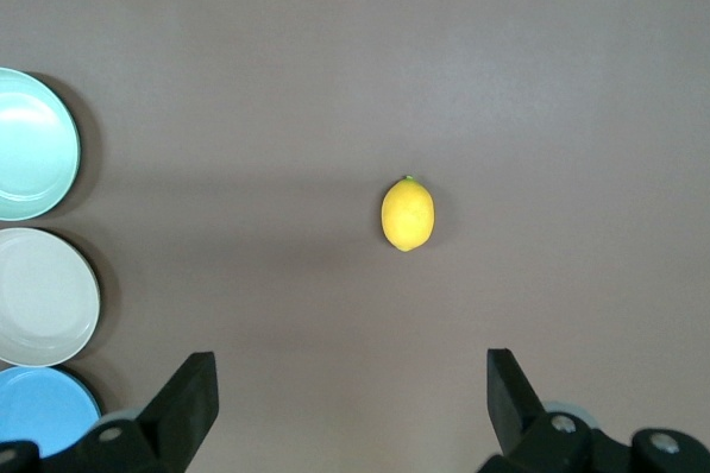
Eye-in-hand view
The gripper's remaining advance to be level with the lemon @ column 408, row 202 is 40 centimetres.
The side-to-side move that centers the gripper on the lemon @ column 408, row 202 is 4 centimetres to the right.
